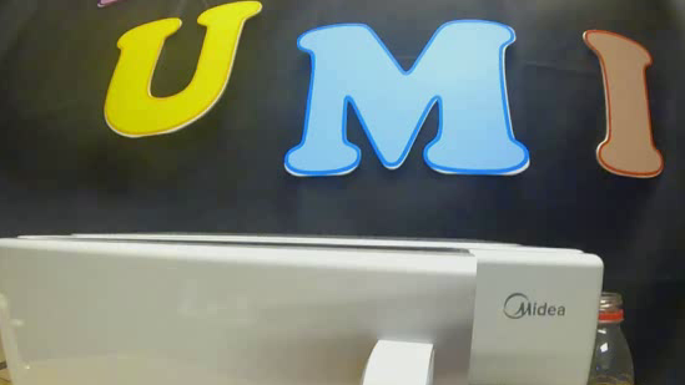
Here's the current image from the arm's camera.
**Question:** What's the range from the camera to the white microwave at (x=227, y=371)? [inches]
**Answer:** 5.6 in

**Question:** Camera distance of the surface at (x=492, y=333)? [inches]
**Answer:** 6.3 in

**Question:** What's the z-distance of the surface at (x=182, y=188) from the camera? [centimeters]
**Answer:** 61.4 cm

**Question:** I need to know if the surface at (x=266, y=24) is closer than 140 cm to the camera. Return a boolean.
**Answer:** True

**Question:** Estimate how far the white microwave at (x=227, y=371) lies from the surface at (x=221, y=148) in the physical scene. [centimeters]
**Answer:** 51.9 cm

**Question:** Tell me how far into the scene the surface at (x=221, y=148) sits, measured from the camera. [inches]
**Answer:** 24.2 in

